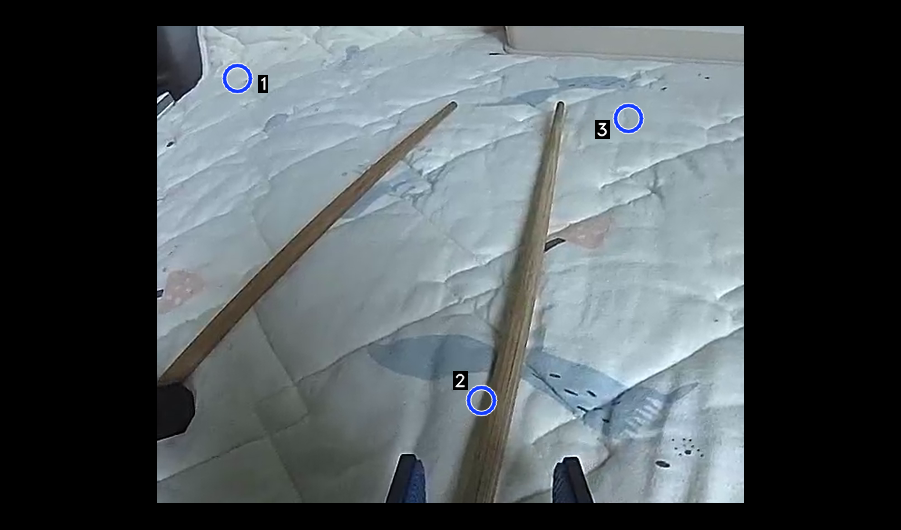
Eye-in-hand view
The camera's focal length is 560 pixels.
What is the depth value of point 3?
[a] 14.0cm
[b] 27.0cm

[b]

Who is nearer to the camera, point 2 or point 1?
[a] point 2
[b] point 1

[a]

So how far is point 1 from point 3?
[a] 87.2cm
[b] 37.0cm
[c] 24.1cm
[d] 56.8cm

[b]

